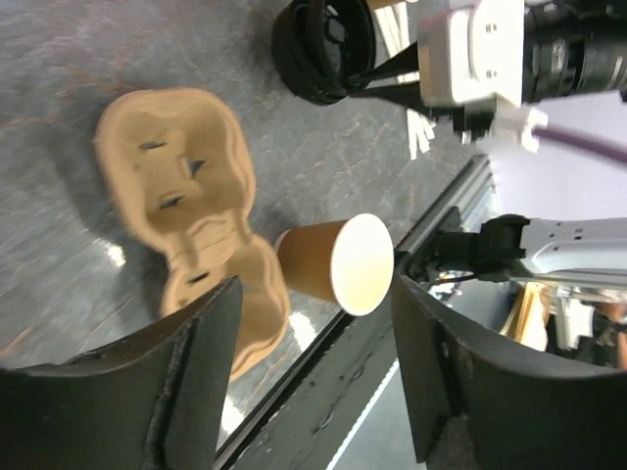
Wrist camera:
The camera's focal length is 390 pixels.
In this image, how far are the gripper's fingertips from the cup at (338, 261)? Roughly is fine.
About 16 cm.
